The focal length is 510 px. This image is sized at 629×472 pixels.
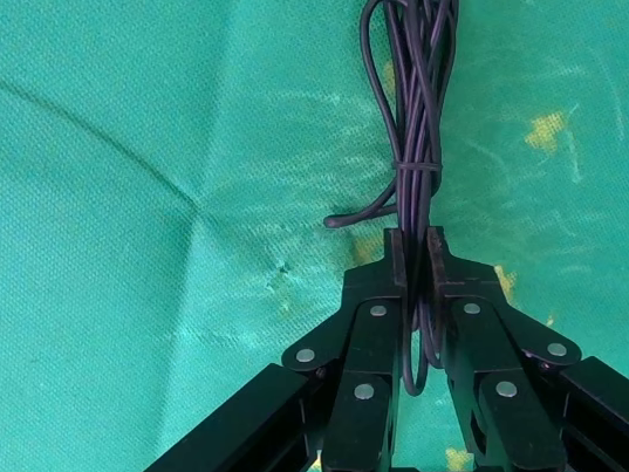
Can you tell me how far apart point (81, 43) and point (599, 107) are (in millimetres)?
174

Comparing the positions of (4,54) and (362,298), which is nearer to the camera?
(362,298)

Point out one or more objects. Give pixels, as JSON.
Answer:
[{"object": "thin black tied cord", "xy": [416, 95]}]

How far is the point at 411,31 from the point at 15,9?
0.379 feet

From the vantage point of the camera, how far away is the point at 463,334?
0.336ft

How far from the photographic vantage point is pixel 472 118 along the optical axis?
0.173 meters

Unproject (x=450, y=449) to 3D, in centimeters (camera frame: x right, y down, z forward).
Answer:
(5.7, 9.0, 20.8)

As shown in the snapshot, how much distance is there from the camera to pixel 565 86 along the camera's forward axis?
0.565ft

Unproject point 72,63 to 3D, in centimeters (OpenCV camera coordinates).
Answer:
(-7.3, -5.3, 16.7)

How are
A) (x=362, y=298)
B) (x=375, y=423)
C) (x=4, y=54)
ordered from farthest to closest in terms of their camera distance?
1. (x=4, y=54)
2. (x=362, y=298)
3. (x=375, y=423)

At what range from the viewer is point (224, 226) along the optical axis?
0.595ft

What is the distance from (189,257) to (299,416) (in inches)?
4.08

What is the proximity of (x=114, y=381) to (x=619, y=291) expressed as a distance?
197 mm

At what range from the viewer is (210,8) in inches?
6.39

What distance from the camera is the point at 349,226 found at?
0.182 metres

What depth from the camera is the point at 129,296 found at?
18.8cm

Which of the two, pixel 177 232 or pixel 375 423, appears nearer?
pixel 375 423

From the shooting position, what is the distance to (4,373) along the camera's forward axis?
0.191 m
